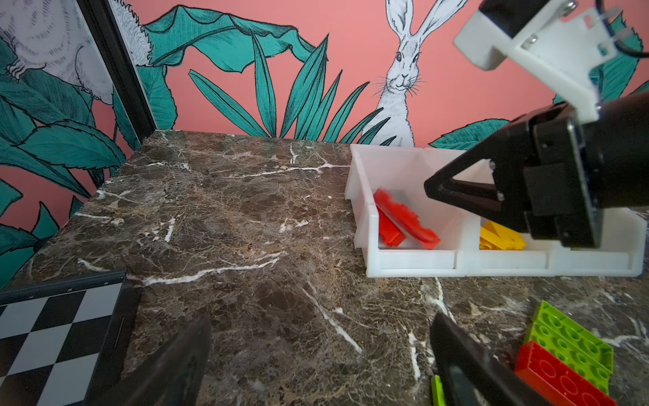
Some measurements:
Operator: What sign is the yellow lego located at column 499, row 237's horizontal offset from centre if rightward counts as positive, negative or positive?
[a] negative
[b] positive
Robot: b
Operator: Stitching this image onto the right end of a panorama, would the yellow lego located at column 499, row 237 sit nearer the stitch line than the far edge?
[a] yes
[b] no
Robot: b
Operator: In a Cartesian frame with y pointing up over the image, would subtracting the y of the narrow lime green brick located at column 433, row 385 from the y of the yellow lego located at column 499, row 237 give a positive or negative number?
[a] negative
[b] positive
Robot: b
